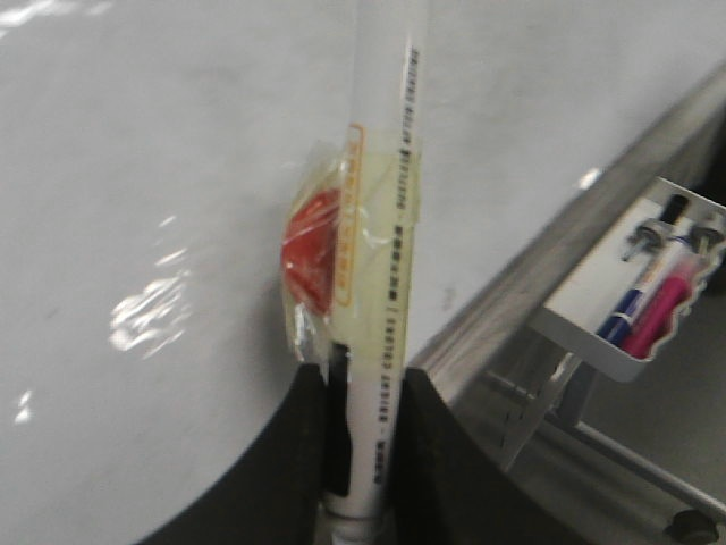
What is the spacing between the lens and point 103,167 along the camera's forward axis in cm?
13.3

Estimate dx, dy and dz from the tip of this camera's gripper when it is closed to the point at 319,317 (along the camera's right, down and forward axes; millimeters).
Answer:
(-9, -18, 8)

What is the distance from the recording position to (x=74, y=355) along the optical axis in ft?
0.408

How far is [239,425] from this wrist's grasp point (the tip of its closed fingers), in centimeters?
4.4

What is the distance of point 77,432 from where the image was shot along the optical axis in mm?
123

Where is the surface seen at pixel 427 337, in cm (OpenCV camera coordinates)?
(2.1, 2.8, 18.1)

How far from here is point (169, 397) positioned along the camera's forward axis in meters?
0.135

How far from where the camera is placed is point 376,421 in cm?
10.5

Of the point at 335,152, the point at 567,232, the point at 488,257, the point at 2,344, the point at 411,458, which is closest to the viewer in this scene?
the point at 411,458

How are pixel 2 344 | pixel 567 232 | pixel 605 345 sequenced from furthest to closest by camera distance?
pixel 605 345, pixel 567 232, pixel 2 344

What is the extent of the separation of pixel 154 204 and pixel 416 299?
0.085m

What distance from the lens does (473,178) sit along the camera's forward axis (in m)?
0.203

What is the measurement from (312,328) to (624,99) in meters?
0.217

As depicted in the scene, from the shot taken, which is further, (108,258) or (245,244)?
(245,244)

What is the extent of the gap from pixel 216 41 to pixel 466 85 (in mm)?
95

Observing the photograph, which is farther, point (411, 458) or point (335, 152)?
point (335, 152)

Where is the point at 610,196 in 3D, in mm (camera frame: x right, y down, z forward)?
(106, -23, 242)

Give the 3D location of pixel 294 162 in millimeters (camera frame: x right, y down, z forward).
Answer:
(-20, -25, 163)

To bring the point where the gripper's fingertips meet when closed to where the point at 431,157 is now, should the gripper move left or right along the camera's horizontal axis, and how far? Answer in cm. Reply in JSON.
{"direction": "right", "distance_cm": 2.4}

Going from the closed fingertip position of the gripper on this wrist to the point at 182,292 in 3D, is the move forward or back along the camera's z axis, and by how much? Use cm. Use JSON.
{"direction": "forward", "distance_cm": 2.3}

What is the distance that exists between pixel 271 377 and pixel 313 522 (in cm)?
7.1

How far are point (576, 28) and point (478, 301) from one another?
142mm

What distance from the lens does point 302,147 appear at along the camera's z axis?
0.165 m

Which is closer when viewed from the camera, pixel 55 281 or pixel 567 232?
pixel 55 281

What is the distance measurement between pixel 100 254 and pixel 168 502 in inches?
2.35

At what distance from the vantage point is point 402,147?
10.5cm

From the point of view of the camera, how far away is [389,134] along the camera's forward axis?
0.341ft
